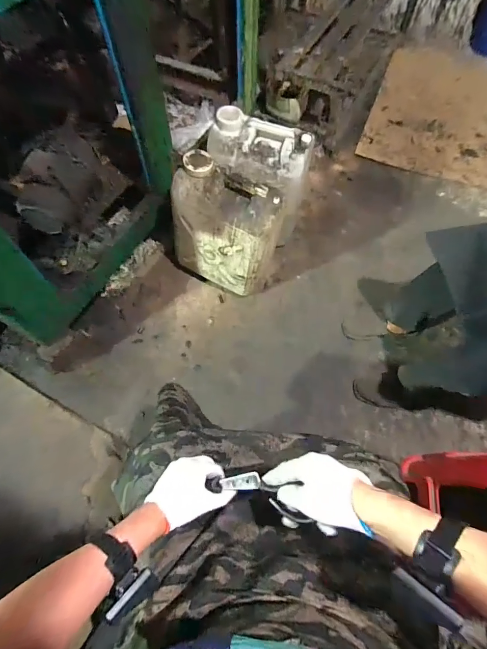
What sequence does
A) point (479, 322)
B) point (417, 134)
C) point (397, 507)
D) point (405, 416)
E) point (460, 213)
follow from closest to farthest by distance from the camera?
point (397, 507), point (479, 322), point (405, 416), point (460, 213), point (417, 134)

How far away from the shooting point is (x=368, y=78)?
186.6 centimetres

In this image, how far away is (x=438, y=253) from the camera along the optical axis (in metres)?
0.928

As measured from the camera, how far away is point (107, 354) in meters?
1.221

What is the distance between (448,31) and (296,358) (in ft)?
6.875

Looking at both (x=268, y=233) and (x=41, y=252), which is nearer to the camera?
(x=268, y=233)

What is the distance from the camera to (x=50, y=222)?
44.76 inches

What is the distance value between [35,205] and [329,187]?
1.173 meters

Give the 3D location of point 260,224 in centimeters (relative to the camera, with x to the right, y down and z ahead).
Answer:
(4.6, -28.0, 99.1)

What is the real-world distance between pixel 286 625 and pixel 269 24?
2027 mm

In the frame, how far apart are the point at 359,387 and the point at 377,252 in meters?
0.577

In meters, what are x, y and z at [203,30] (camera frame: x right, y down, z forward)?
(-0.199, -1.446, 1.740)

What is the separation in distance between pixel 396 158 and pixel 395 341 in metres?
0.957

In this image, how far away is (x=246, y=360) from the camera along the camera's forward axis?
4.095ft

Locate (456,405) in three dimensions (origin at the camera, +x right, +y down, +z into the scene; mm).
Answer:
(683, 259, 1134)

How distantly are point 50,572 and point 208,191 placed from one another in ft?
2.927

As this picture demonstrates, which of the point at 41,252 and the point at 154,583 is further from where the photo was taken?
the point at 41,252

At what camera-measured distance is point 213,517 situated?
544 millimetres

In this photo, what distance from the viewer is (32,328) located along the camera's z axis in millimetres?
1031

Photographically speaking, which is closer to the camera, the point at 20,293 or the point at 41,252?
the point at 20,293

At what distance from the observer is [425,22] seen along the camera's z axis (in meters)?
1.937

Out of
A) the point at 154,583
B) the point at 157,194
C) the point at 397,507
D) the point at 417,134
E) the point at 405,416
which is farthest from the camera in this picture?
the point at 417,134

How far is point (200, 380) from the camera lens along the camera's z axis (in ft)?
3.987
